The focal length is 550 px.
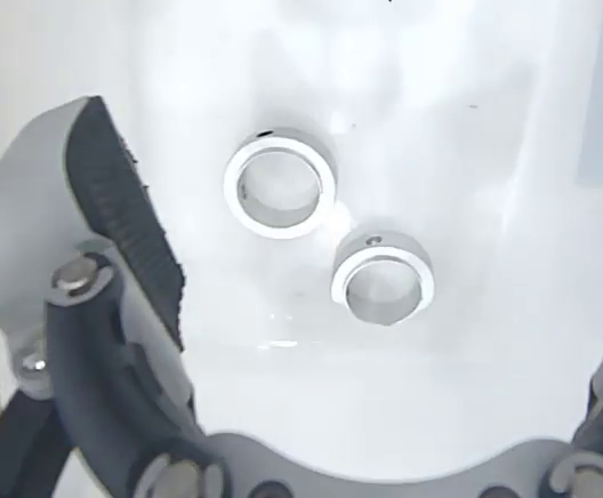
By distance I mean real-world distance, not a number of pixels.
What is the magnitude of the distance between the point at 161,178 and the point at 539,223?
0.180m

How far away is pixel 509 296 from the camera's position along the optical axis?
275mm

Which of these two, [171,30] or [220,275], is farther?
[220,275]

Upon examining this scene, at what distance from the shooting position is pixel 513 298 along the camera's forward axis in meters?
0.276

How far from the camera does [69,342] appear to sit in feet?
0.269

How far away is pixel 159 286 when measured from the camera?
0.106 metres

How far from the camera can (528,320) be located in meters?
0.282

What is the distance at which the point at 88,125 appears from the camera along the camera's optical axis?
102 mm

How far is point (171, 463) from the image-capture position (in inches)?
2.72

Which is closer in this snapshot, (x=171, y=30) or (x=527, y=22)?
(x=527, y=22)

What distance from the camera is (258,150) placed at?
0.768 ft

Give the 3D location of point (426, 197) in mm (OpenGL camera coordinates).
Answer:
(58, 23, -252)

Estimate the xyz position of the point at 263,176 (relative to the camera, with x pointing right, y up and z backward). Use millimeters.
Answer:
(-17, 33, -253)

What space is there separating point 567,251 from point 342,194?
0.114 meters

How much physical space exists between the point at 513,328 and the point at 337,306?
9.2 centimetres

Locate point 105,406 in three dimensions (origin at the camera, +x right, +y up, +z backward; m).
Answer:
(-0.024, -0.019, -0.078)

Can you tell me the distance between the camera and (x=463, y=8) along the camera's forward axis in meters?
0.207

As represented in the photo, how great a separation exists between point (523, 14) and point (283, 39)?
102 millimetres

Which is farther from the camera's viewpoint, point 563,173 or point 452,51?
point 563,173

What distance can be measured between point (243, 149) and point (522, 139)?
0.124 meters

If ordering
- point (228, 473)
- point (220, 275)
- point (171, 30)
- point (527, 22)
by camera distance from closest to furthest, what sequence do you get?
point (228, 473), point (527, 22), point (171, 30), point (220, 275)

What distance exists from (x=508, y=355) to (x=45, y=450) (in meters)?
0.253

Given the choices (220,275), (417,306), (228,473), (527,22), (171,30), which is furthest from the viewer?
(220,275)
